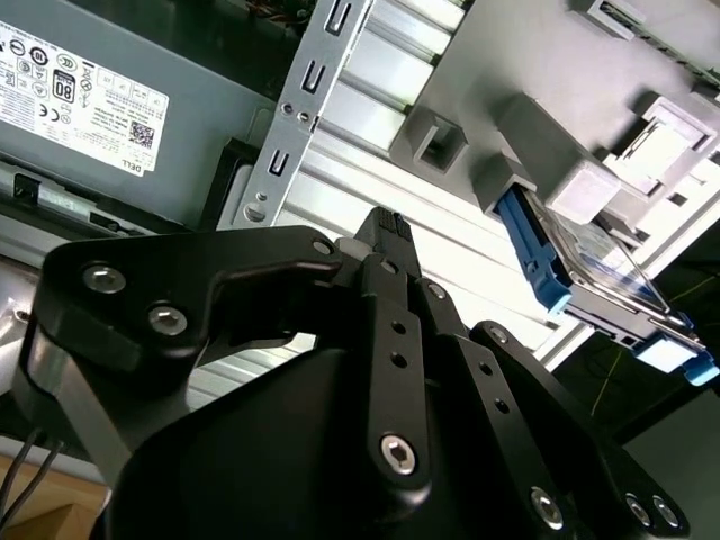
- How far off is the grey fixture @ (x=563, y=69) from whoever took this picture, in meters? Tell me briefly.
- From the lens, the grey fixture @ (x=563, y=69) is about 0.313 m away.
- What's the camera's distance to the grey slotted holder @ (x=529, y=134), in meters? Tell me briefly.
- The distance from the camera to the grey slotted holder @ (x=529, y=134) is 0.284 m.
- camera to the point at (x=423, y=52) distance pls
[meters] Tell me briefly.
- The point at (x=423, y=52) has a depth from the camera of 0.316 m.
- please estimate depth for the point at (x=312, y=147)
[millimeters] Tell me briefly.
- The camera sees the point at (x=312, y=147) at a depth of 361 mm.
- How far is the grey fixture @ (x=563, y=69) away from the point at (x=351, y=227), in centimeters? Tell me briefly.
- Taking depth into account, the grey fixture @ (x=563, y=69) and the point at (x=351, y=227) are 20.4 cm apart.
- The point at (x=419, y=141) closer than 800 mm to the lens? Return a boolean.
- true
